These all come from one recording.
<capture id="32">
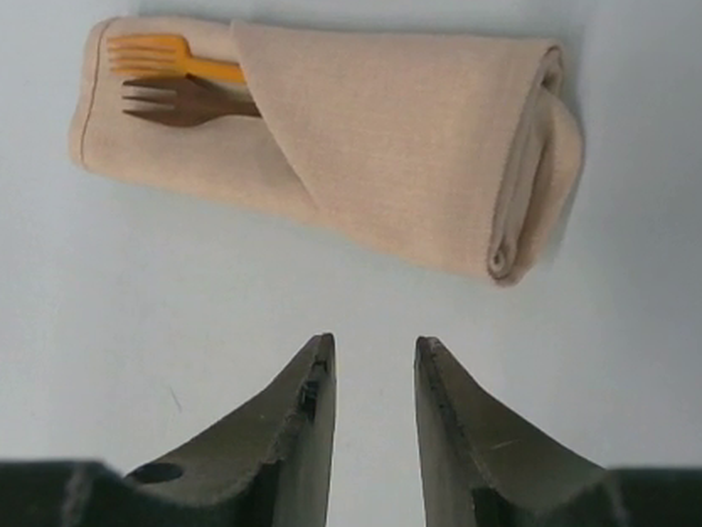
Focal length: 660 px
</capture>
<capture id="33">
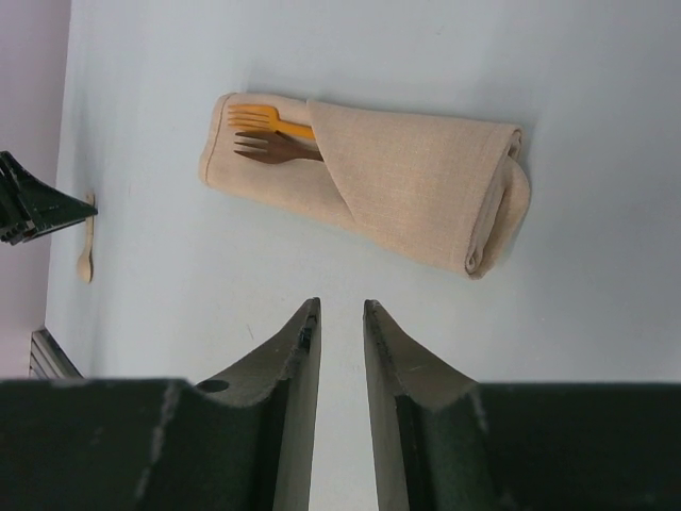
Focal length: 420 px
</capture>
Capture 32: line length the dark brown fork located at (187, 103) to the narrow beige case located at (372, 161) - 11.4 centimetres
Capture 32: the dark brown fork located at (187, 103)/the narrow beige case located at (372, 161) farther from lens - the dark brown fork
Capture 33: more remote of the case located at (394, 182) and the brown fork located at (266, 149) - the brown fork
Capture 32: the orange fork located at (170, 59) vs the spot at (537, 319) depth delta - 7.7 centimetres
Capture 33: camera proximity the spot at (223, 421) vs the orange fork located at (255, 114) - the spot at (223, 421)
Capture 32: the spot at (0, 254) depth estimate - 48.6 centimetres
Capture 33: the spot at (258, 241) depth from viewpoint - 36.7 centimetres
